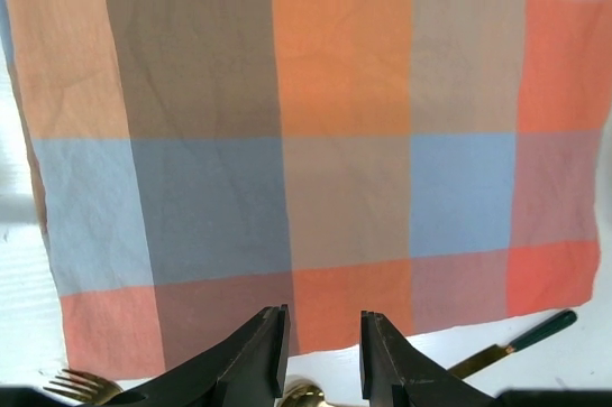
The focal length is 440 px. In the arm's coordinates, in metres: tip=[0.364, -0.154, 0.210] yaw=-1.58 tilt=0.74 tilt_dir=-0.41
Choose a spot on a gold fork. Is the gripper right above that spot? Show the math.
Gold fork: pixel (83, 387)
Where the gripper would land: (243, 240)
Gap right in the picture ≈ -0.117 m
Gap up in the picture ≈ -0.102 m
Picture right, in the arm's axes = (cos(yaw), sin(yaw)) = (cos(-1.58), sin(-1.58)) = (-0.009, -1.000)
Picture up, in the arm's axes = (-sin(yaw), cos(yaw)) = (1.000, -0.009)
Move = gap right × picture right + gap up × picture up = -0.117 × (-0.009, -1.000) + (-0.102) × (1.000, -0.009) = (-0.101, 0.118) m
Target = tip + move = (0.364, -0.154) + (-0.101, 0.118) = (0.263, -0.036) m
Distance to move = √((-0.101)² + 0.118²) = 0.155 m
Lined up (within 0.02 m)? 0.155 ≥ 0.02, so no
